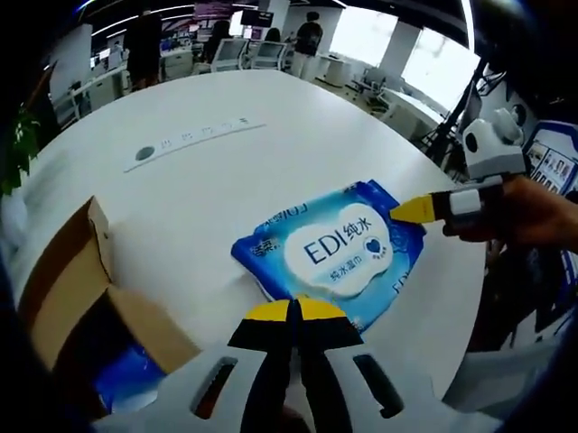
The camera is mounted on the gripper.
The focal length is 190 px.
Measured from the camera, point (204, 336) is 5.2 inches away.
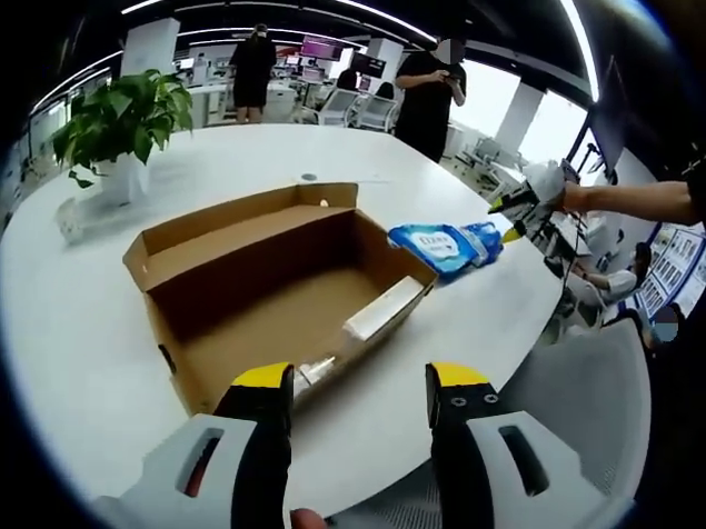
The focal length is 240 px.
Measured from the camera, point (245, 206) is 14.2 inches away.
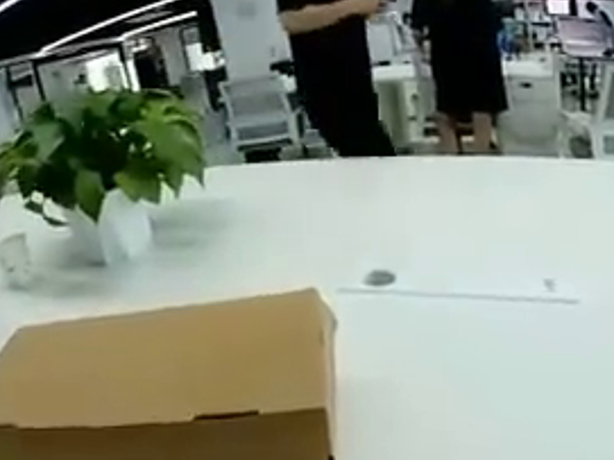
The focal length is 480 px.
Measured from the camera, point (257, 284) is 24.8 inches away.
